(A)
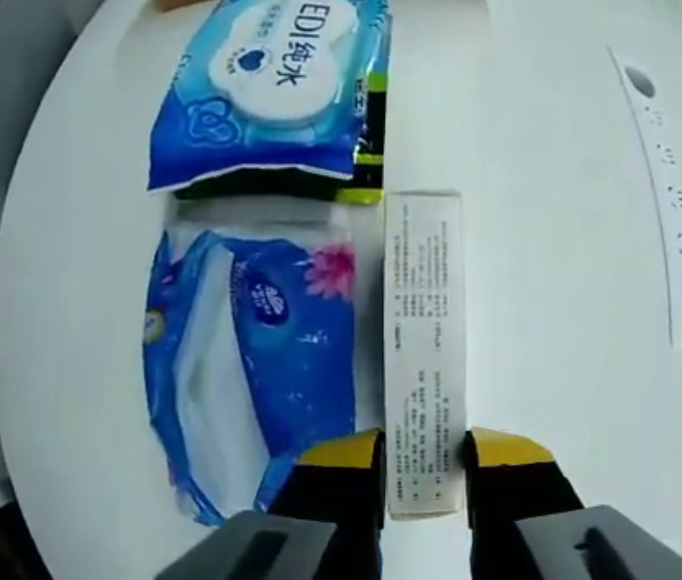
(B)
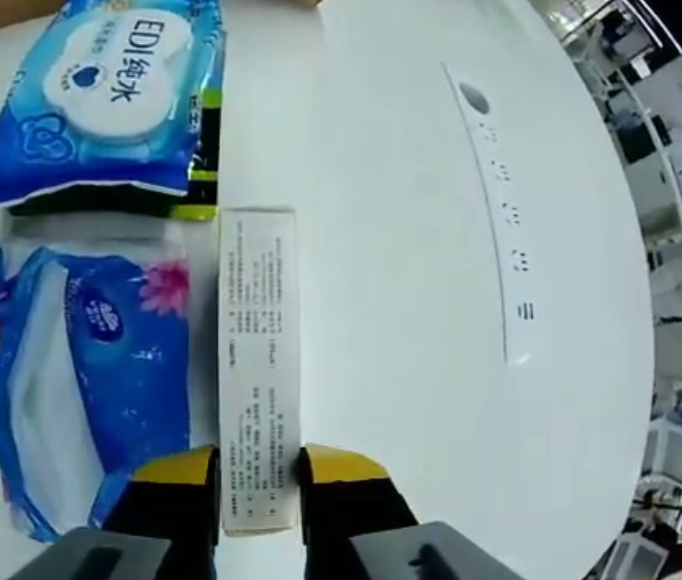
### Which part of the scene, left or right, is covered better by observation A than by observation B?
Left

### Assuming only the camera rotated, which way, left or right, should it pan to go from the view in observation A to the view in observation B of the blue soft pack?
Right

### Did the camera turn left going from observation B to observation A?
Yes

